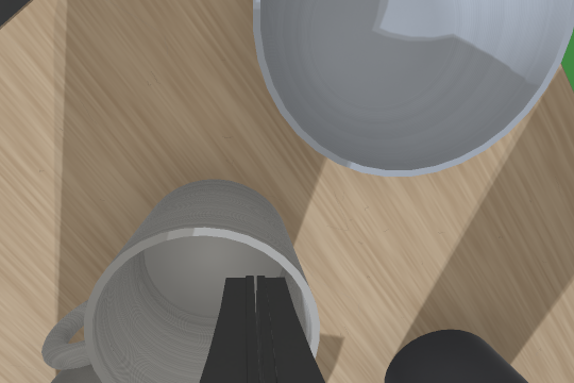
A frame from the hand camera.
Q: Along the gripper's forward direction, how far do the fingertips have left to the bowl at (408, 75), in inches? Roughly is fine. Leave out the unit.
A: 4
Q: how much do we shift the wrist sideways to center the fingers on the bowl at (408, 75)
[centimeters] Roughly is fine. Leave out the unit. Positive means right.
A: +8
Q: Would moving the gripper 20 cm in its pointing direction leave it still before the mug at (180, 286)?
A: nope
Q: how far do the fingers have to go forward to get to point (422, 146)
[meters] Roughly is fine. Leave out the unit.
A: 0.09
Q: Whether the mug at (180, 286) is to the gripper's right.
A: nope
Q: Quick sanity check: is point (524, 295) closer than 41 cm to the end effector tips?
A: yep
